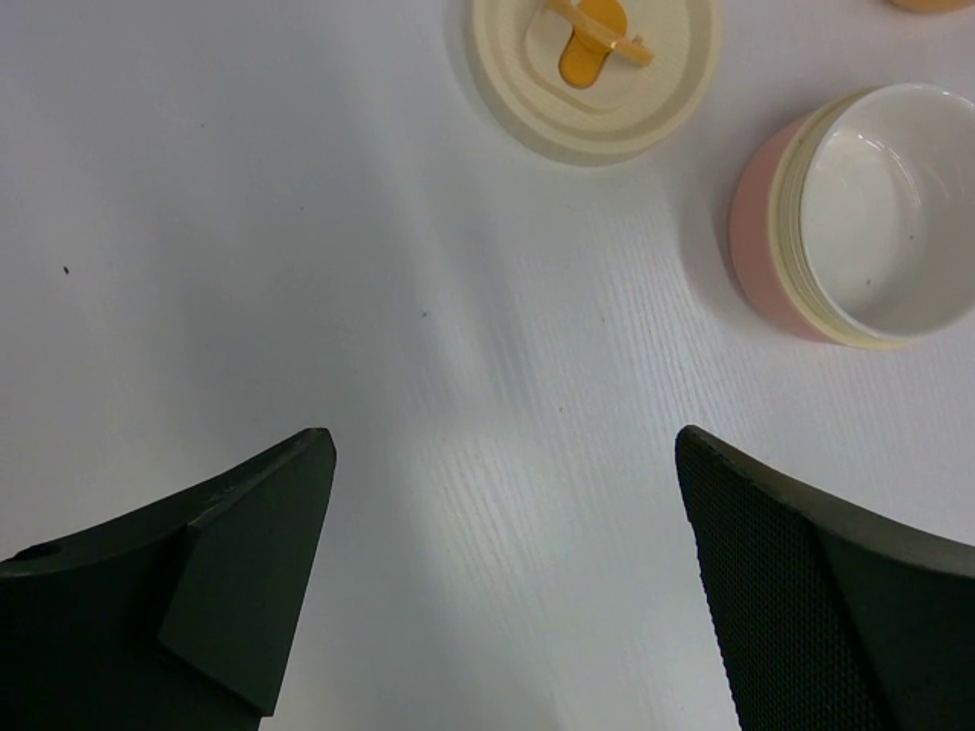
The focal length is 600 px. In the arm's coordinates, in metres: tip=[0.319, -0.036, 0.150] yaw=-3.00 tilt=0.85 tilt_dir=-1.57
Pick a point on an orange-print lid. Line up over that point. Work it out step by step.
Orange-print lid: pixel (594, 69)
Spot straight below the gripper: (459, 399)
Offset right in the image: about 0.059 m
Offset up in the image: about 0.146 m
Image right, in the arm's axes = (cos(yaw), sin(yaw)) = (cos(-3.00), sin(-3.00)) = (-0.990, -0.141)
Image up, in the arm's axes = (-sin(yaw), cos(yaw)) = (0.141, -0.990)
Move = offset right * image right + offset up * image up = 0.059 * (-0.990, -0.141) + 0.146 * (0.141, -0.990) = (-0.038, -0.153) m
Goal = tip + move = (0.319, -0.036) + (-0.038, -0.153) = (0.281, -0.189) m
Distance to move = sqrt((-0.038)^2 + (-0.153)^2) = 0.158 m
Lined up before moving (within 0.02 m)? 0.158 >= 0.02, so no
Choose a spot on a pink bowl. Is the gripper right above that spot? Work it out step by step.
Pink bowl: pixel (869, 213)
Spot straight below the gripper: (459, 399)
Offset right in the image: about 0.203 m
Offset up in the image: about 0.089 m
Image right, in the arm's axes = (cos(yaw), sin(yaw)) = (cos(-3.00), sin(-3.00)) = (-0.990, -0.141)
Image up, in the arm's axes = (-sin(yaw), cos(yaw)) = (0.141, -0.990)
Move = offset right * image right + offset up * image up = 0.203 * (-0.990, -0.141) + 0.089 * (0.141, -0.990) = (-0.188, -0.117) m
Goal = tip + move = (0.319, -0.036) + (-0.188, -0.117) = (0.131, -0.153) m
Distance to move = sqrt((-0.188)^2 + (-0.117)^2) = 0.221 m
Lined up (within 0.02 m)? 0.221 >= 0.02, so no
